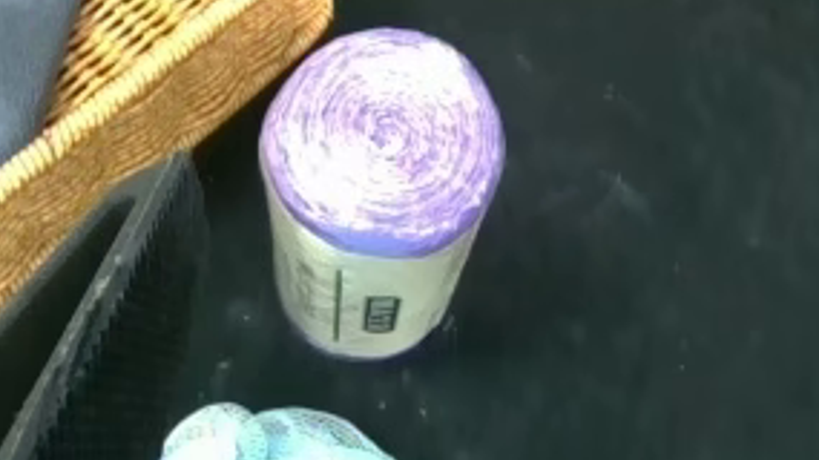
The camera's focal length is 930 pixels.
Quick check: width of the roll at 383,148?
5.9 centimetres
